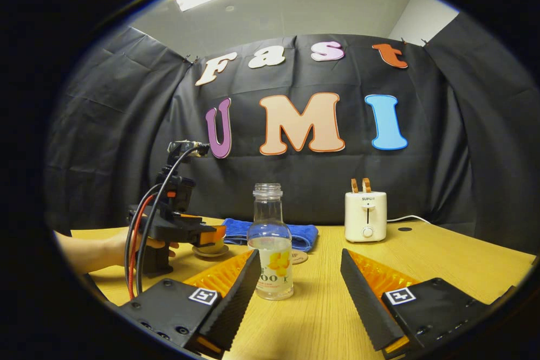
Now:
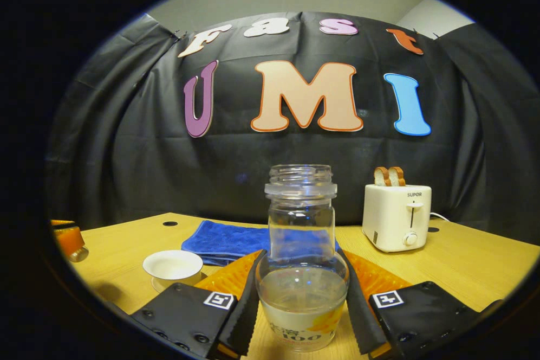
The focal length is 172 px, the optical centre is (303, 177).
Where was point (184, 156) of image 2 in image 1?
[211, 173]
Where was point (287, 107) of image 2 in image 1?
[285, 135]
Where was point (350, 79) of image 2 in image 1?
[334, 107]
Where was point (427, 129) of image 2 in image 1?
[403, 143]
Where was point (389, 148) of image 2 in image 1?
[367, 163]
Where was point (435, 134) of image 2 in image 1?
[412, 146]
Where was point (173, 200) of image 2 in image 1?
[202, 206]
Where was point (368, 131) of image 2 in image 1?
[350, 149]
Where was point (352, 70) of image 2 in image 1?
[336, 97]
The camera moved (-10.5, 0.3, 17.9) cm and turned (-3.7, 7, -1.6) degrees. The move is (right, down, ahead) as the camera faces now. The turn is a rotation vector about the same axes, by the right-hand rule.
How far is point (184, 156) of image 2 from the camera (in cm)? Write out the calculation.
Same point in image 1: (211, 173)
Lens distortion: too large to triangulate
Estimated depth ≈ 57.3 cm
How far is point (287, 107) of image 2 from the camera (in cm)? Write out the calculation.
Same point in image 1: (285, 135)
Lens distortion: too large to triangulate
Estimated depth ≈ 52.3 cm
